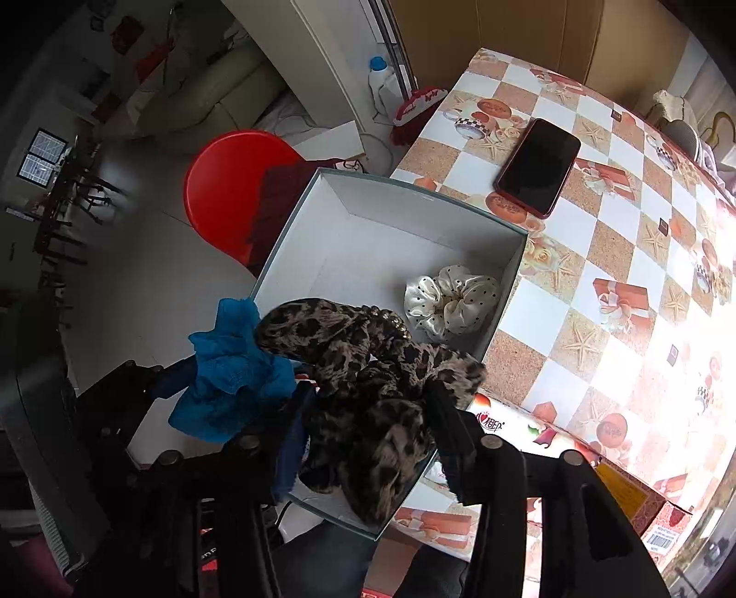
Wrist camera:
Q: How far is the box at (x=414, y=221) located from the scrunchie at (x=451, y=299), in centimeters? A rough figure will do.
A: I'd say 9 cm.
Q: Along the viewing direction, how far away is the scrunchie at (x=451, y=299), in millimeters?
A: About 260 mm from the camera.
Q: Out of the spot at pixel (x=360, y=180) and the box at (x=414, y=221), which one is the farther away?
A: The box at (x=414, y=221) is further.
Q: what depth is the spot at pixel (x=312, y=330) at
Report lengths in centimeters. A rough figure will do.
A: I'd say 13 cm.
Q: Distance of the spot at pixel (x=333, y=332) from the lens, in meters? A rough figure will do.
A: That's 0.13 m.
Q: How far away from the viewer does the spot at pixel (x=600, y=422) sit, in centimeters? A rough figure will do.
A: Roughly 23 cm from the viewpoint.
